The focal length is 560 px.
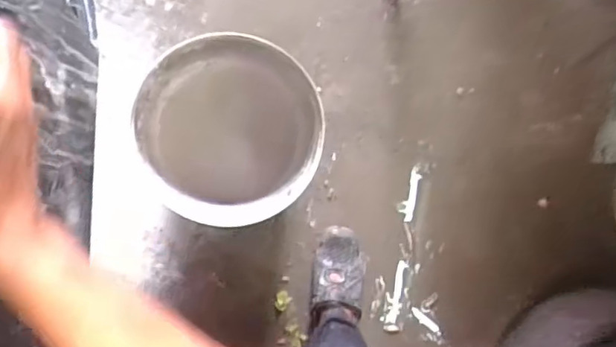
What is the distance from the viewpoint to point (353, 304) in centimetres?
114.4

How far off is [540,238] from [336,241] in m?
0.461

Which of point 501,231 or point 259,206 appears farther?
point 501,231

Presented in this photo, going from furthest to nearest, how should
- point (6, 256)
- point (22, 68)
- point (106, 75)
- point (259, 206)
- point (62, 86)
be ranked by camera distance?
1. point (106, 75)
2. point (259, 206)
3. point (62, 86)
4. point (22, 68)
5. point (6, 256)

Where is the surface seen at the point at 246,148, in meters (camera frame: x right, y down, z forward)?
(-0.123, -0.050, 1.120)

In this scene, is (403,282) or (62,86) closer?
(62,86)

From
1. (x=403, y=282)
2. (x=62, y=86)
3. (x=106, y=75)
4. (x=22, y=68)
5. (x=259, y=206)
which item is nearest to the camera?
(x=22, y=68)

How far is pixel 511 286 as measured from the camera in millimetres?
1272

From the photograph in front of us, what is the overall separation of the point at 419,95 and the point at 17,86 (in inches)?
38.57

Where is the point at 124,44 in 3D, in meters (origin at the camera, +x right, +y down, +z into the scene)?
(-0.372, -0.262, 1.132)

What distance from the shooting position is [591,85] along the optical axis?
1300 millimetres

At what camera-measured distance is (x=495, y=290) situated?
4.156ft

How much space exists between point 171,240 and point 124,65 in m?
0.367

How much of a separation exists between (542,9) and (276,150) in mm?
715

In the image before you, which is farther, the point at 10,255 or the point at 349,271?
the point at 349,271

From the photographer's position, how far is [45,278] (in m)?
0.320

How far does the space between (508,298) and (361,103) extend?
55.7 cm

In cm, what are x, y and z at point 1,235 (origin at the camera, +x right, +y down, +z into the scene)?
(-17.1, 3.5, 31.2)

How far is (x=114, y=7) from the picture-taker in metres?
1.126

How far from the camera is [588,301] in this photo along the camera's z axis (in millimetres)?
1165

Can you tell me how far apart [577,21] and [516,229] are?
0.478m

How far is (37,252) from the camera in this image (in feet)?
1.051

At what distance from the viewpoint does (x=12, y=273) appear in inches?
12.35
